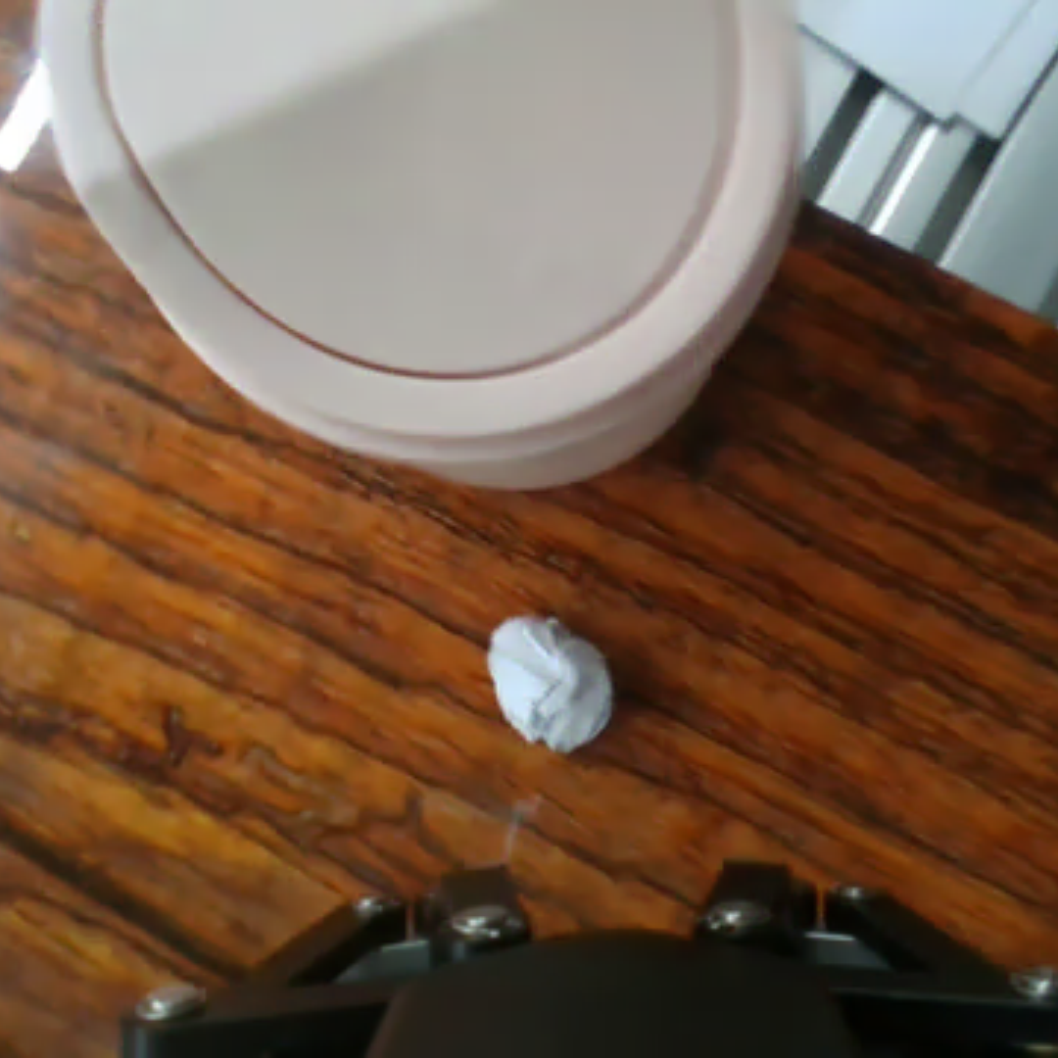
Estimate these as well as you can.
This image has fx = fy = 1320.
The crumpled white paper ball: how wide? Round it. 3 cm, roughly.
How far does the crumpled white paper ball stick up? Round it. Its top is 3 cm up.
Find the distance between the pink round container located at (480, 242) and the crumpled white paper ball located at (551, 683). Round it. Around 14 cm.
